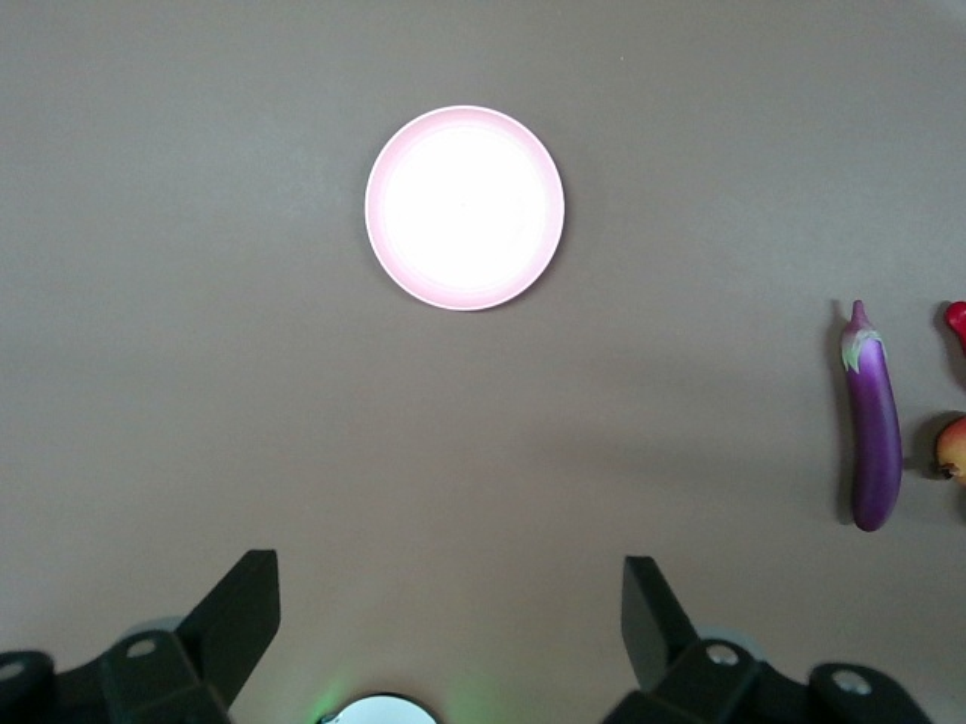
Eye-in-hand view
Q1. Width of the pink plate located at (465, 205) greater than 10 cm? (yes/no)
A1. yes

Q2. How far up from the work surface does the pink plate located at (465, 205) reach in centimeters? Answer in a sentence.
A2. I'd say 2.0 cm.

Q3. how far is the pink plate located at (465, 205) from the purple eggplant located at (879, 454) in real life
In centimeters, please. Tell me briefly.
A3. 49.9 cm or so.

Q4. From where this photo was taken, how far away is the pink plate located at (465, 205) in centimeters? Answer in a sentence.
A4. It's roughly 59.6 cm from the lens.

